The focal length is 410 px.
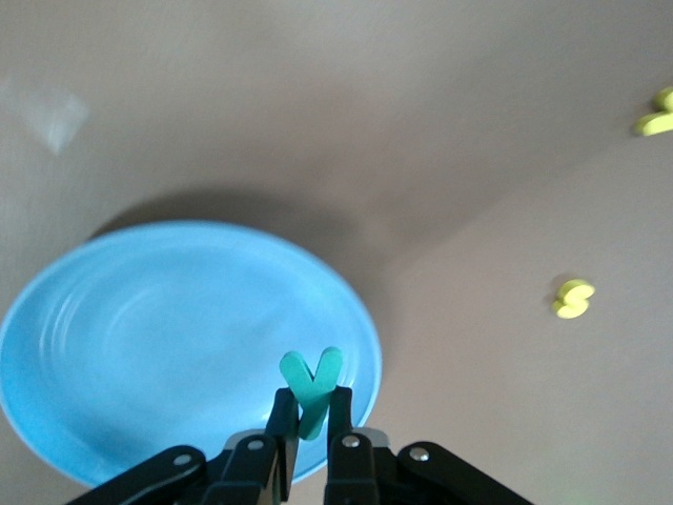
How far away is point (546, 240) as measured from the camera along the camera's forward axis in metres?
0.24

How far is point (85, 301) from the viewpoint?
20.6 centimetres

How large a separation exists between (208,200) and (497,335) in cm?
20.1

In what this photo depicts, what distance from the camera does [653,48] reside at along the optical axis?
0.20m

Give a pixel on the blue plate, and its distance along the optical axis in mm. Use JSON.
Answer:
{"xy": [158, 337], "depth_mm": 225}

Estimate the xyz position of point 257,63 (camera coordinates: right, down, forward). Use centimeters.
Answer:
(-3.6, -8.5, 17.7)

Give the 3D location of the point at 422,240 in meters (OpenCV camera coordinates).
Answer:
(0.046, -0.009, 0.230)

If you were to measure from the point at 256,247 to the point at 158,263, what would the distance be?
0.05 m

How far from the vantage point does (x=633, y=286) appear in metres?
0.27

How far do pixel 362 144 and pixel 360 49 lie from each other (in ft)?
0.14

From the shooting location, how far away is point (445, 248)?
0.23 meters

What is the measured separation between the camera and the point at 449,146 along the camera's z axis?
20.8 cm

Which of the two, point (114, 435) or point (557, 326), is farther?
point (557, 326)

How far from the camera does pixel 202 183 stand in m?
0.20

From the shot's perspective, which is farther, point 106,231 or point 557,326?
point 557,326

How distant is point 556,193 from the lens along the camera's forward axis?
230mm

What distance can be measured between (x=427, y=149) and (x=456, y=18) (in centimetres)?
5.9
